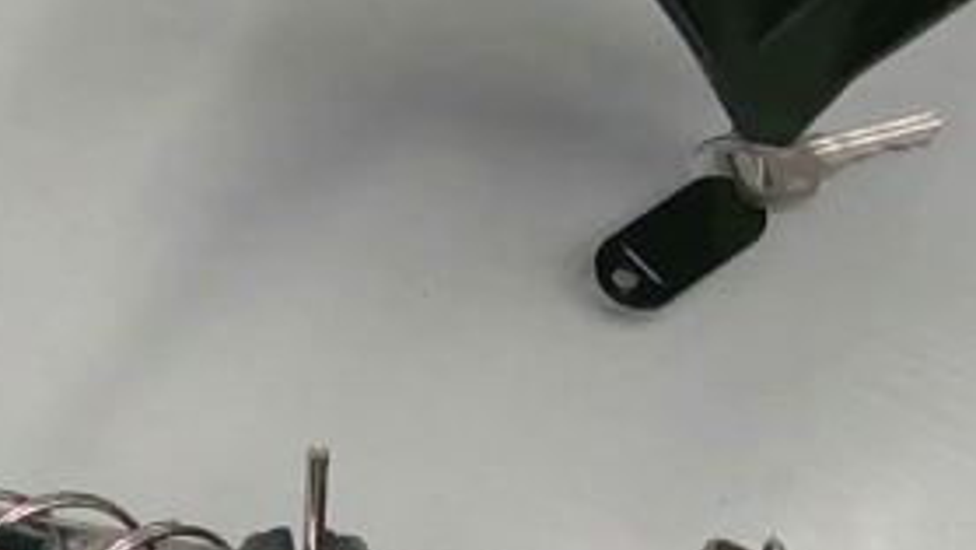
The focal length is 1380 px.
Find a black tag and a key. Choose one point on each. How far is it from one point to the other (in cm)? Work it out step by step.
Black tag: pixel (704, 225), depth ≈ 31.8 cm
Key: pixel (774, 180), depth ≈ 32.2 cm
Gap across the image ≈ 2.1 cm
Depth gap = 32.2 - 31.8 = 0.4 cm
Straight-line distance = √(gap across the image² + depth gap²) = √(2.1² + 0.4²) = 2.1 cm
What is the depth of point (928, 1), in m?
0.241
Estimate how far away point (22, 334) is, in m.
0.347
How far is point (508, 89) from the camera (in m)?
0.349
